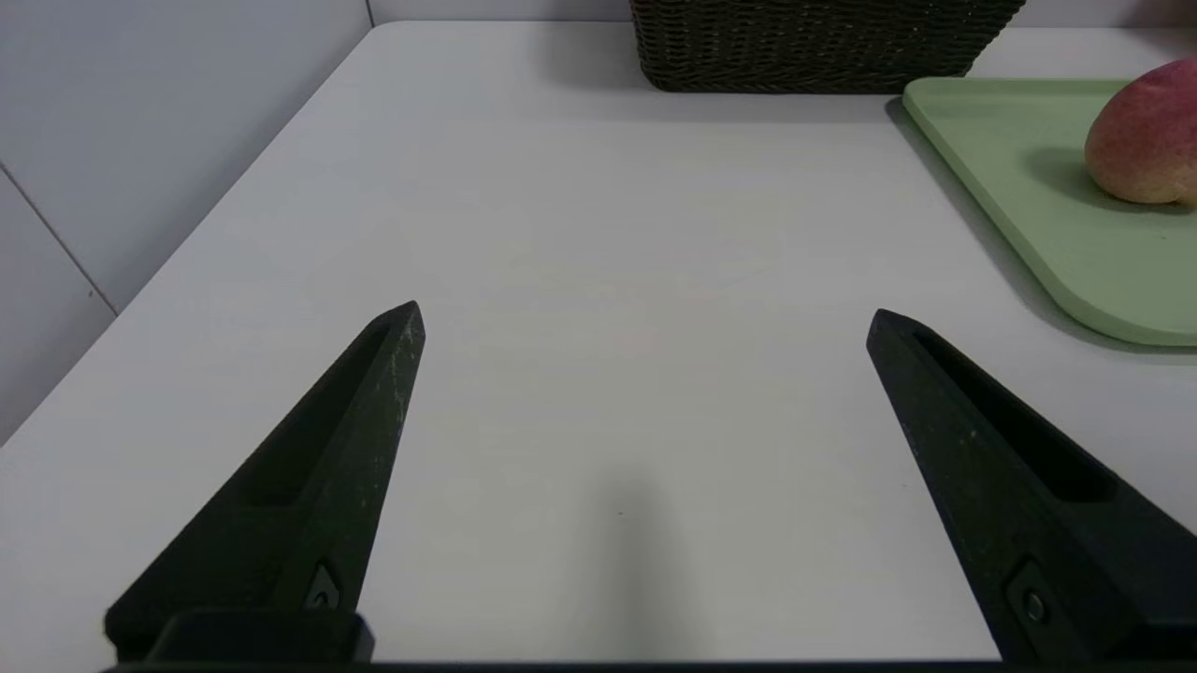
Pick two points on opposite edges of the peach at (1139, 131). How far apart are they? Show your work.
Actual span ≈ 6.4 cm
Edges: (1139, 77), (1139, 203)
Span in pixels = 203 - 77 = 126 px
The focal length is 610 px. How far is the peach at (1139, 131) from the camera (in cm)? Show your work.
Distance = focal length * actual span / span in pixels = 610 * 6.4 / 126 = 31.0 cm
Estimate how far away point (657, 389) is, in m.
0.24
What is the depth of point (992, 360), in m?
0.24
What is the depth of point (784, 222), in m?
0.32
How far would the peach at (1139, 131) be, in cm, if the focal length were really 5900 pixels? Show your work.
Distance = focal length * actual span / span in pixels = 5900 * 6.4 / 126 = 299.7 cm
